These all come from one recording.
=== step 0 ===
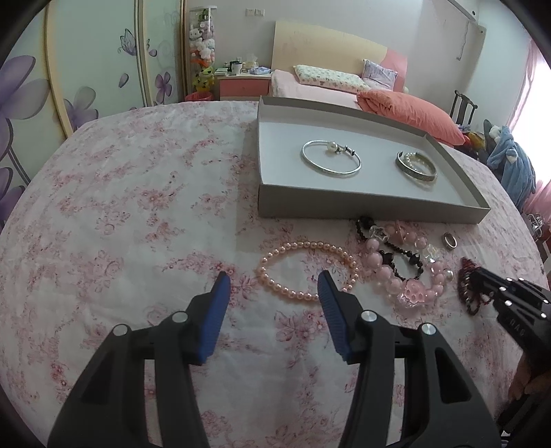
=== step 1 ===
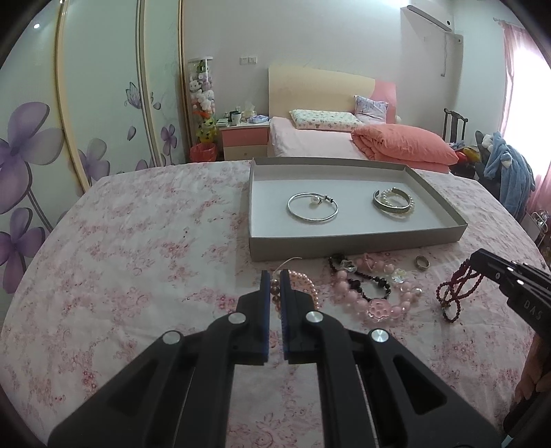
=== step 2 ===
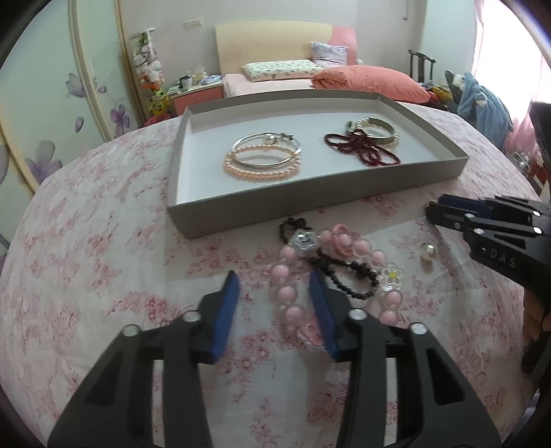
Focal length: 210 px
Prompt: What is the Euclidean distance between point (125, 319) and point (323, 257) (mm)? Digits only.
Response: 140

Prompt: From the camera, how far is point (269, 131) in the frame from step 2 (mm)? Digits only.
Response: 243

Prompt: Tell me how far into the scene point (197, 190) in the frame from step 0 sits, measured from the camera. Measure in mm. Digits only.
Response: 184

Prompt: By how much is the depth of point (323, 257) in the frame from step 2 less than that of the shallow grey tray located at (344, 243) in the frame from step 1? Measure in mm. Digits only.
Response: 85

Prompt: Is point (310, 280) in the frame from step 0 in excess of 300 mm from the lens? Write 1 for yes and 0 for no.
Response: 0

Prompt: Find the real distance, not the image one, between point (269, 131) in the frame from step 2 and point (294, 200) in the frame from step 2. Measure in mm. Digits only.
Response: 140

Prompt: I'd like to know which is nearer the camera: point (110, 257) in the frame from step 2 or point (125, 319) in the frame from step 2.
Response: point (125, 319) in the frame from step 2

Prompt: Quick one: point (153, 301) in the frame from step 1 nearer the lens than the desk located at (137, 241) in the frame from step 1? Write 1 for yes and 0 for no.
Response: 1

